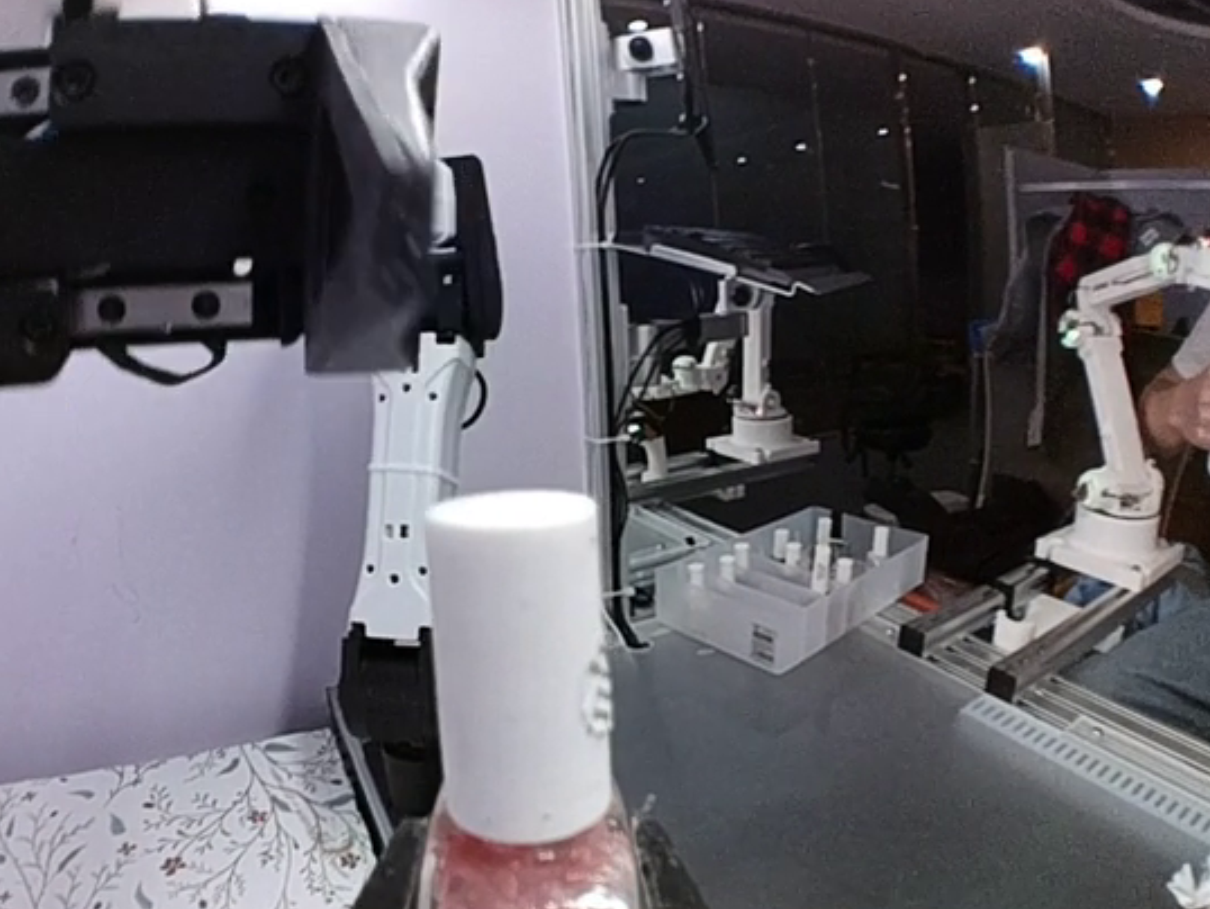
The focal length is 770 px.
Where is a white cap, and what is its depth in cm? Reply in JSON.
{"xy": [516, 577], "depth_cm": 6.2}
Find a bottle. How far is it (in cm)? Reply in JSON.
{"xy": [529, 858], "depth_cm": 6.5}
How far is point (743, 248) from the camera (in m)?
0.659
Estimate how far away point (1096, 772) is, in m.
0.435
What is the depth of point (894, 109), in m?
3.640
